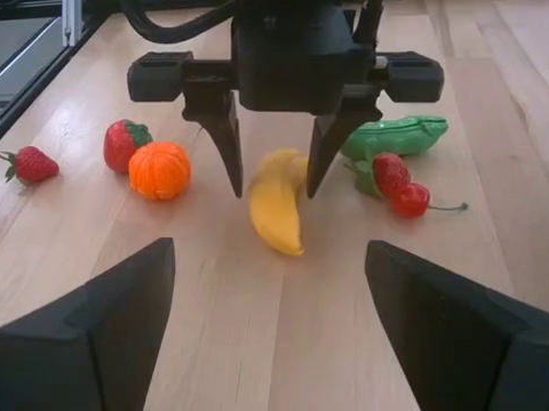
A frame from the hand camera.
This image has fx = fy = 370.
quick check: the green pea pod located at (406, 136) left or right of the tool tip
right
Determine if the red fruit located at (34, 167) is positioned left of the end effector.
Yep
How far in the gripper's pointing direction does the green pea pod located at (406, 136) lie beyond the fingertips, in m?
0.20
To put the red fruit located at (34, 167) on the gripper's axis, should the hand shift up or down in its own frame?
down
